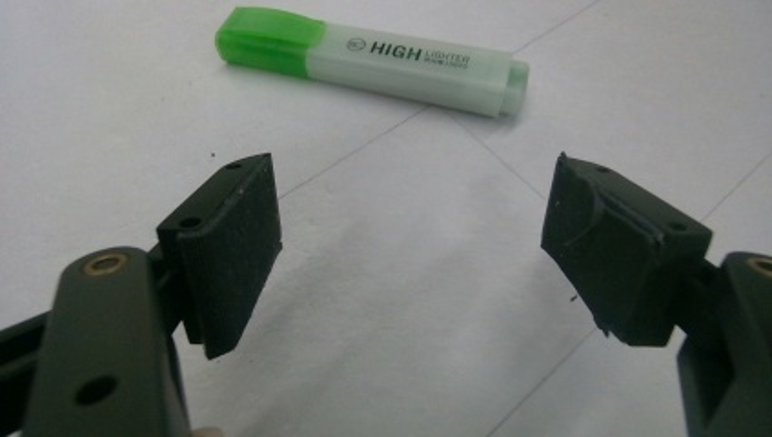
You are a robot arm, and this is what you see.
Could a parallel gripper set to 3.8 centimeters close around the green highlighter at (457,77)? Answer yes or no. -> Yes.
